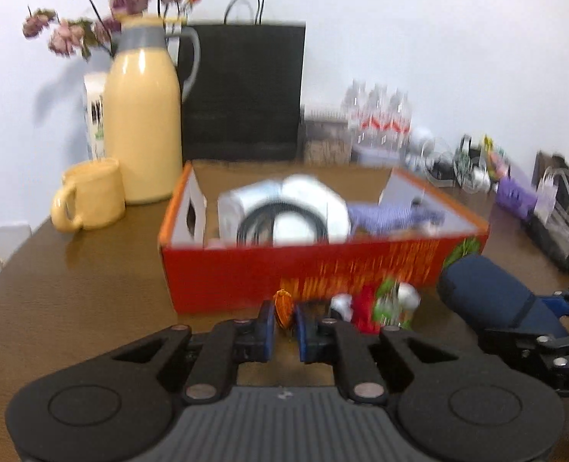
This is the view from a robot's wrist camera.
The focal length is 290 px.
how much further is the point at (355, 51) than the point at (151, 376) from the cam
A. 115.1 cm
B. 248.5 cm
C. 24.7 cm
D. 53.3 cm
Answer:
D. 53.3 cm
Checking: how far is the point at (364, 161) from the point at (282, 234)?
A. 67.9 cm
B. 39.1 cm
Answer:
B. 39.1 cm
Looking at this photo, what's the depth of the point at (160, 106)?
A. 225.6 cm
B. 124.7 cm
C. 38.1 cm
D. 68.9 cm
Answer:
C. 38.1 cm
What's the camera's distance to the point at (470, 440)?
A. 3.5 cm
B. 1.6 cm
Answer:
A. 3.5 cm
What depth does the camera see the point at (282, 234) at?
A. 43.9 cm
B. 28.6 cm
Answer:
B. 28.6 cm
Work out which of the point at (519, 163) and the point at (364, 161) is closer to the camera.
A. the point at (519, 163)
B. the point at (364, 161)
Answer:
B. the point at (364, 161)
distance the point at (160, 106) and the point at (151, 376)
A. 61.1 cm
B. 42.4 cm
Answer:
B. 42.4 cm
